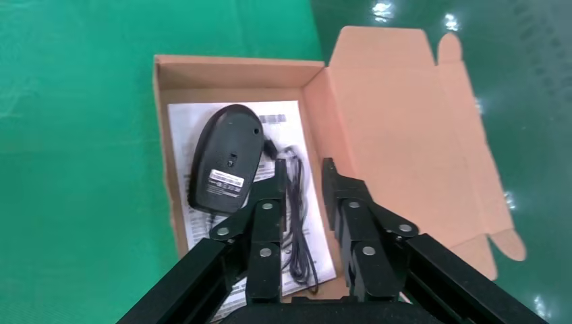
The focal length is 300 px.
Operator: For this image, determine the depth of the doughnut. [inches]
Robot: I can't answer that: there isn't a doughnut in the photo.
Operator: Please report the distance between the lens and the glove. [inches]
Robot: This image doesn't seem to have a glove in it.
